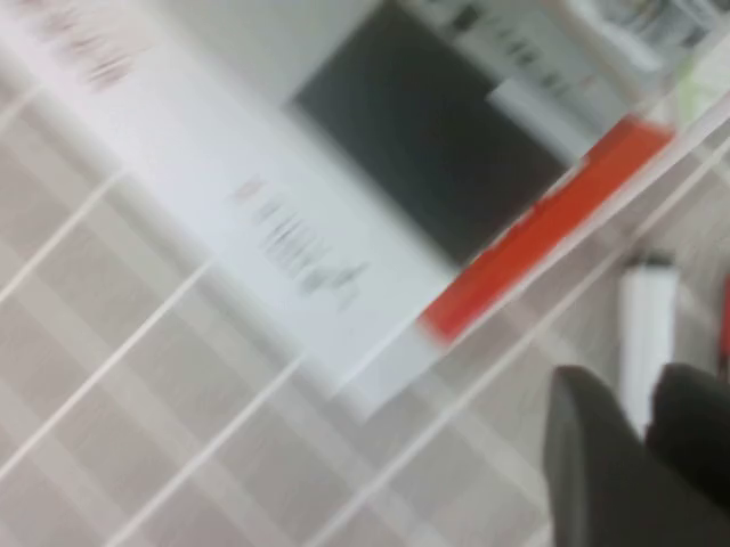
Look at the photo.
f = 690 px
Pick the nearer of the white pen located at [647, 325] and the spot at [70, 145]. the white pen located at [647, 325]
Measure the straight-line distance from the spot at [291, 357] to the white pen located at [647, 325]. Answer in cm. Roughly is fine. 12 centimeters
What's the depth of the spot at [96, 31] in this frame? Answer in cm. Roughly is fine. 24 centimeters
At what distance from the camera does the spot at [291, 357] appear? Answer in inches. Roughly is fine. 9 inches
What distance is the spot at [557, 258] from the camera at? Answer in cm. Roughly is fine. 22 centimeters
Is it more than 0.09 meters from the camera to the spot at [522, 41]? yes
